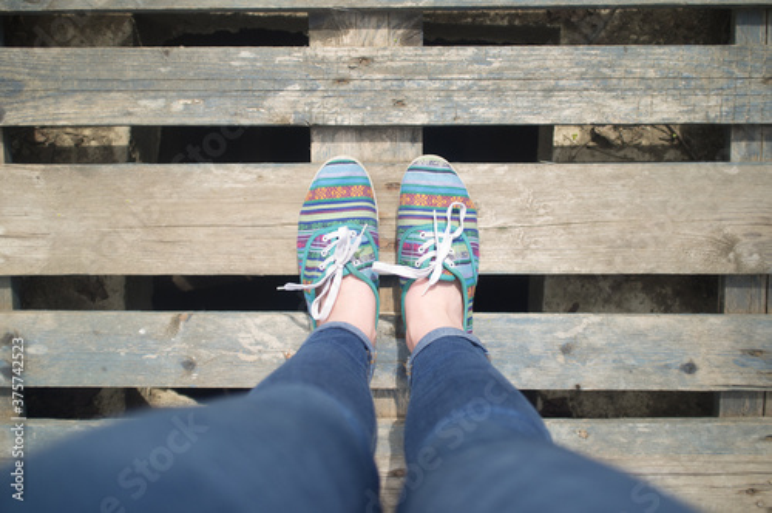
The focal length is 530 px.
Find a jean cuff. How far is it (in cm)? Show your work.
Location: (442, 336)
Endpoints: (413, 349), (479, 339)
Size in pixels = sqrt((479 - 413)**2 + (349 - 339)**2) = 67 px
Actual size ~ 7.0 cm
Distance from the camera = focal length * actual size / size in pixels = 530 * 7.0 / 67 = 55.4 cm
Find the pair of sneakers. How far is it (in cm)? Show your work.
Location: (357, 234)
Endpoints: (298, 240), (476, 226)
Size in pixels = sqrt((476 - 298)**2 + (240 - 226)**2) = 179 px
Actual size ~ 20.8 cm
Distance from the camera = focal length * actual size / size in pixels = 530 * 20.8 / 179 = 61.6 cm
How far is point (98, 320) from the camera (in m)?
0.620
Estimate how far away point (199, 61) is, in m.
0.591
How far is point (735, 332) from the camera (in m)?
0.616
